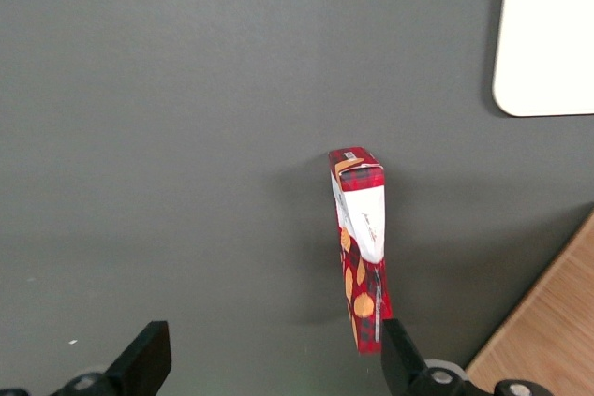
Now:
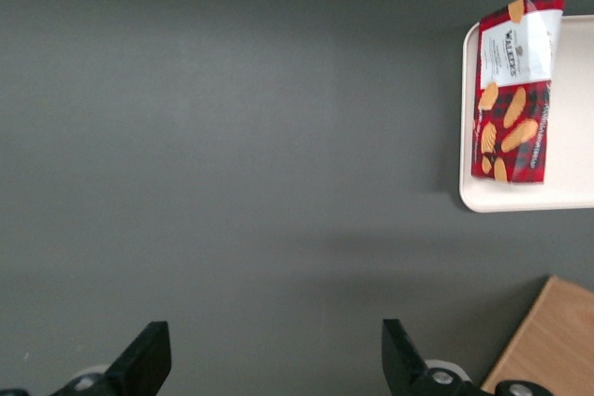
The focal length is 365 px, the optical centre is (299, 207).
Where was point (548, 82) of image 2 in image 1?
out of view
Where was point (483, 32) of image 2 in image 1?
out of view
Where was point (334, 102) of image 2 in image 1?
out of view
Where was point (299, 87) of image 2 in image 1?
out of view
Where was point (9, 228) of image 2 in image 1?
out of view
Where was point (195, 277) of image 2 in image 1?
[153, 199]
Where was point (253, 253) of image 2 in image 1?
[222, 169]
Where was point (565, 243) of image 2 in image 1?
out of view
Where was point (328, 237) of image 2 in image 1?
[316, 149]
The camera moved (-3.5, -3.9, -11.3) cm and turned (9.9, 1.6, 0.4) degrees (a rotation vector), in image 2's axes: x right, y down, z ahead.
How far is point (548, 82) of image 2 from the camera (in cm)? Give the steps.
Same point in image 1: out of view, so can't triangulate
Estimated depth ~ 41.4 cm
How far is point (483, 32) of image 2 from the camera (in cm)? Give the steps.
Same point in image 1: out of view, so can't triangulate
Estimated depth ~ 48.6 cm
